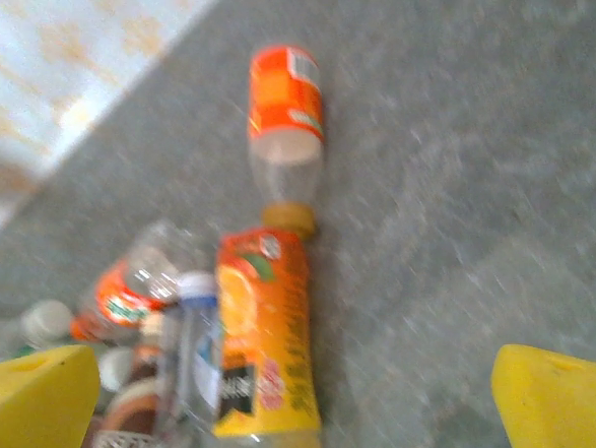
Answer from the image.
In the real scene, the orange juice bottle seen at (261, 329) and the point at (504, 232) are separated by 6.3 inches, point to point.
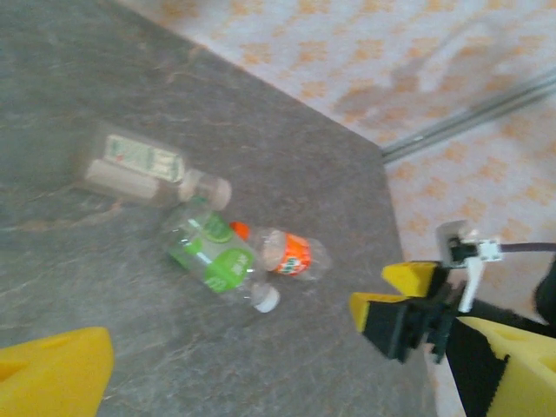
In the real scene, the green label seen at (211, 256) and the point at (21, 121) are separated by 8.7 inches, point to point.
